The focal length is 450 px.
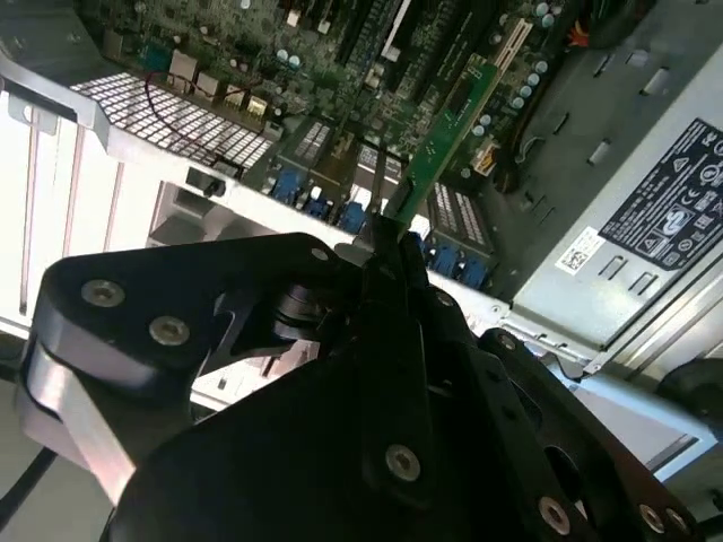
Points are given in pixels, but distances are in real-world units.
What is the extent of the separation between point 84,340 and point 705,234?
26.2 cm

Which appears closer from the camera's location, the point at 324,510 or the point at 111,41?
the point at 324,510

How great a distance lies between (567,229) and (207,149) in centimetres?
20.4

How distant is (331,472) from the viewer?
0.066 m

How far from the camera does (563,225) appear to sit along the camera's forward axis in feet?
0.762

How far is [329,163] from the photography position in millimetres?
280

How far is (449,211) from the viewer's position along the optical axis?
12.22 inches

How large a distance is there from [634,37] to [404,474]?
0.909 ft

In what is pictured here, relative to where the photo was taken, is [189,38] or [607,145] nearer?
[607,145]

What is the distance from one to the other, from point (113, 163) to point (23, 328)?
0.265 metres

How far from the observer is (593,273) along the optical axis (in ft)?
0.772

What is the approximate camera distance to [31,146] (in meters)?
0.399

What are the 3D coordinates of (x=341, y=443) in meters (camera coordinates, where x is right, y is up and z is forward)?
(-0.003, -0.028, 0.071)

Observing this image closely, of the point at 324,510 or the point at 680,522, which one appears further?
the point at 680,522

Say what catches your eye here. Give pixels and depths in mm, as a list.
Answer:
- stick (445,123): 162 mm

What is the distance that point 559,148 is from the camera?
0.271m

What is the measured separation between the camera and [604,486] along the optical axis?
0.289 ft

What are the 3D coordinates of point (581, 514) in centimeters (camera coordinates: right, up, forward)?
(3.4, -3.8, 6.9)
